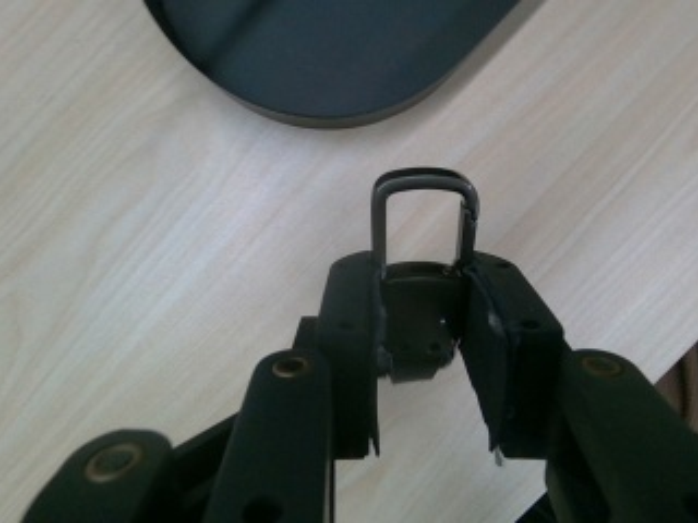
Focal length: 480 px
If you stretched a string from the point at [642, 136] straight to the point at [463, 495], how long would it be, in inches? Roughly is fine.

About 8 inches.

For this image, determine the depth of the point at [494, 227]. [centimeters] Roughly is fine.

About 22 centimeters.

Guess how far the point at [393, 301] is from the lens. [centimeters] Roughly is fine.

About 10 centimeters.

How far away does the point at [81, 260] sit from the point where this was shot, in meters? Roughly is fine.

About 0.22 meters.

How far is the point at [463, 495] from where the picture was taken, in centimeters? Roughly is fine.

About 23 centimeters.

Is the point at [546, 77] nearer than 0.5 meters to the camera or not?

Yes.

